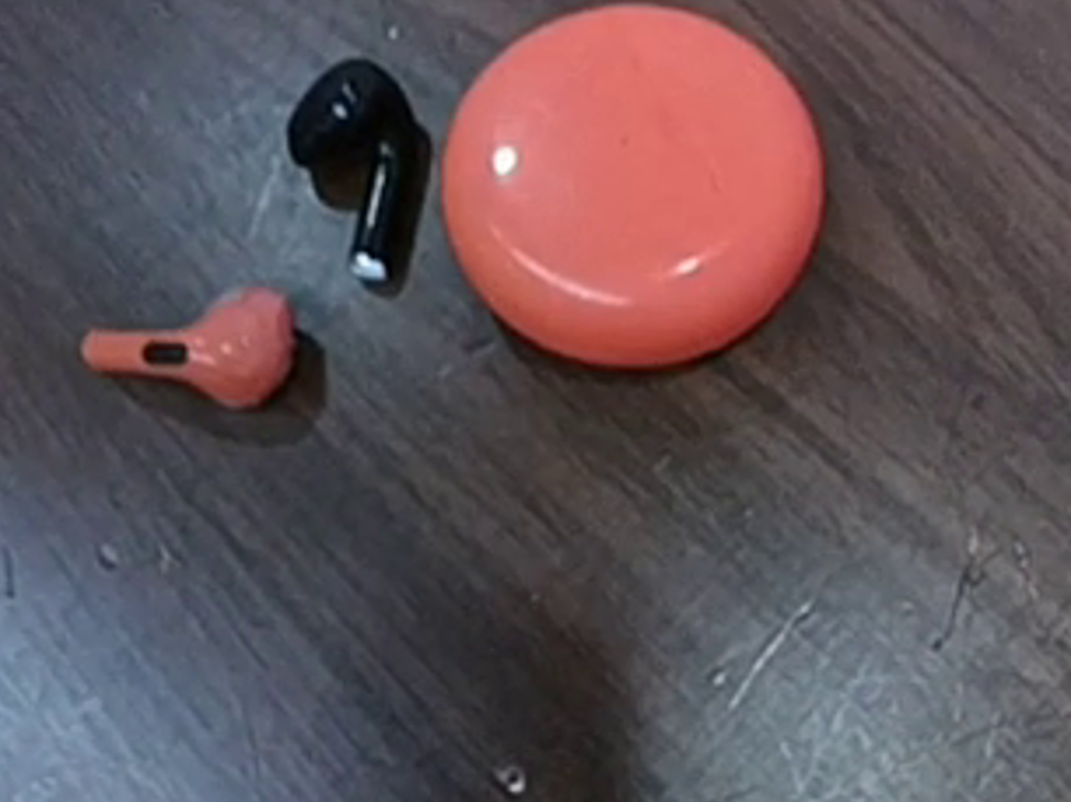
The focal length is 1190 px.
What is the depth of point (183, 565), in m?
0.161
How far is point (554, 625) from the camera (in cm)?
15.0
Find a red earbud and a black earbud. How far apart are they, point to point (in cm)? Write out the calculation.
Red earbud: pixel (236, 351), depth: about 15.4 cm
Black earbud: pixel (351, 124), depth: about 16.0 cm
Gap across the image: about 3.6 cm
Depth gap = 16.0 - 15.4 = 0.6 cm
Straight-line distance = sqrt(gap across the image^2 + depth gap^2) = sqrt(3.6^2 + 0.6^2) = 3.6 cm
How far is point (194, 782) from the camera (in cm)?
15.4
